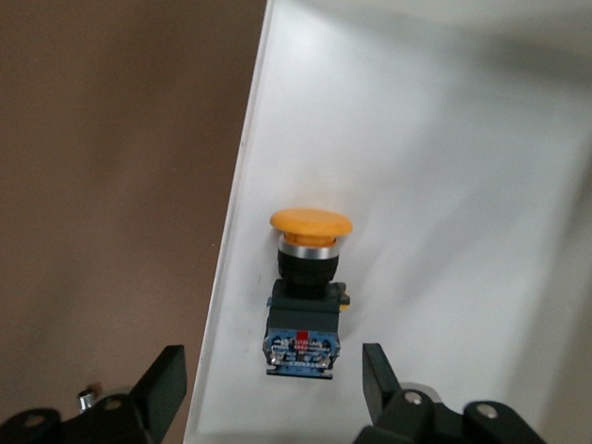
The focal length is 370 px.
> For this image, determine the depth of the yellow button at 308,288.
19.8 cm
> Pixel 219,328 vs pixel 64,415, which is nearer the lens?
pixel 219,328
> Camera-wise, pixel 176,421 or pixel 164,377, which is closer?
pixel 164,377
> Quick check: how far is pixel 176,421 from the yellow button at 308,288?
21.7 cm
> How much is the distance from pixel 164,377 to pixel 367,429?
7.8 cm
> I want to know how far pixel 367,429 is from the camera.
8.8 cm
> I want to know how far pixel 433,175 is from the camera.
20.8 cm
